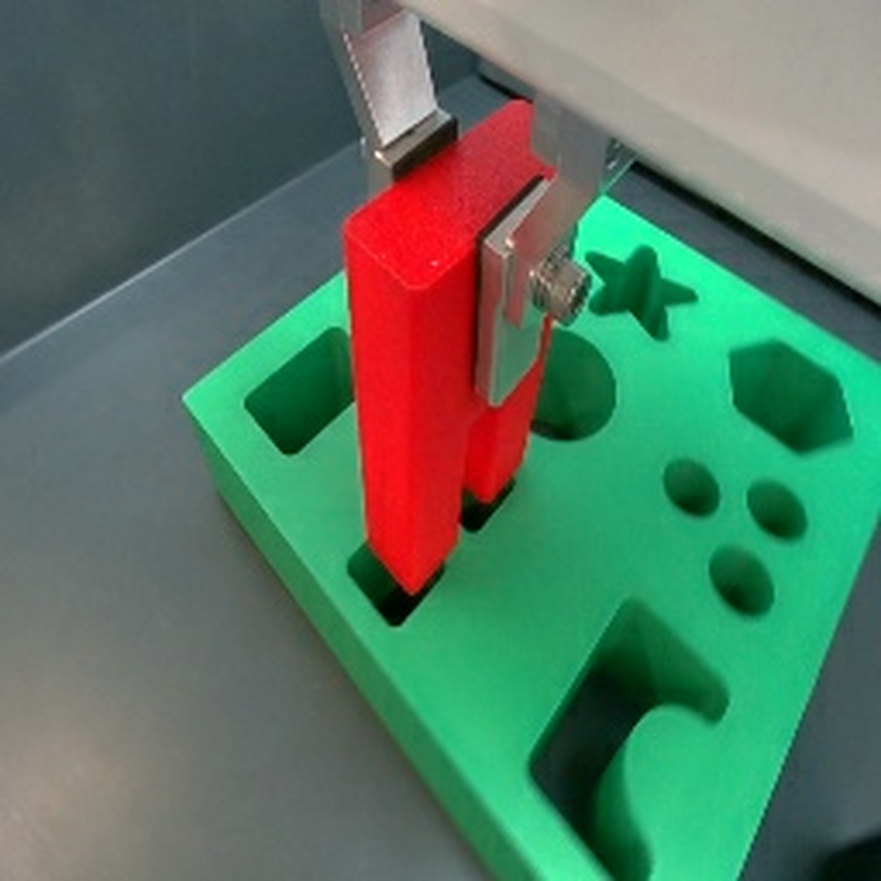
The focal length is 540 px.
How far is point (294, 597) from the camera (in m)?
0.23
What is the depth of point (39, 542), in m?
0.25
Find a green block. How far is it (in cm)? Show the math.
Position in the image: (614, 669)
Opposite edges: (369, 695), (848, 352)
Size in the image = sqrt((848 - 369)**2 + (695 - 352)**2) = 589 px
Actual size ~ 23.8 cm
Depth = focal length * actual size / size in the image = 540 * 23.8 / 589 = 21.8 cm
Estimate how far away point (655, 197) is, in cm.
39.2
